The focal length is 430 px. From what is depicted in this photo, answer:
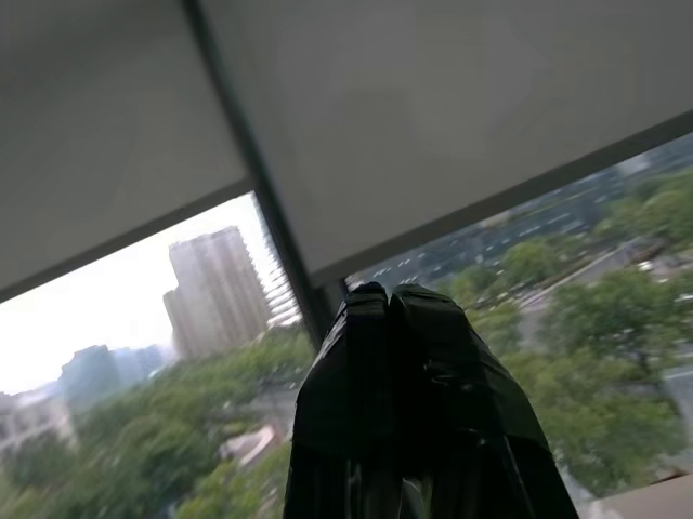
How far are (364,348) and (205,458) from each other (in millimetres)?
923

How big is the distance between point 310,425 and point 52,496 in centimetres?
114.7

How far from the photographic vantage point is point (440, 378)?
6.3cm

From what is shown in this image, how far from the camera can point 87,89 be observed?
79.3 centimetres

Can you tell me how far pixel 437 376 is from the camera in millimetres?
63

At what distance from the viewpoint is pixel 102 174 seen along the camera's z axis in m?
0.798

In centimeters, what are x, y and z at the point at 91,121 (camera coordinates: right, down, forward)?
(-46.4, -25.8, 79.5)

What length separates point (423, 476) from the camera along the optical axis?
0.208 ft

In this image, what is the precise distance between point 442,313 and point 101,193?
0.872 metres

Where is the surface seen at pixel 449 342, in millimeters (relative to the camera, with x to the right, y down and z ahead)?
(17, 13, 69)

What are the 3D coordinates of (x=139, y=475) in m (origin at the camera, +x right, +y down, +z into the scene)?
(-0.416, 0.447, 0.881)

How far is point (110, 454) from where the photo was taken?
2.914 feet

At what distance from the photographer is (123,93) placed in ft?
2.577

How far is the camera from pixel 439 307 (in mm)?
79

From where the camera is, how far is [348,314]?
80mm
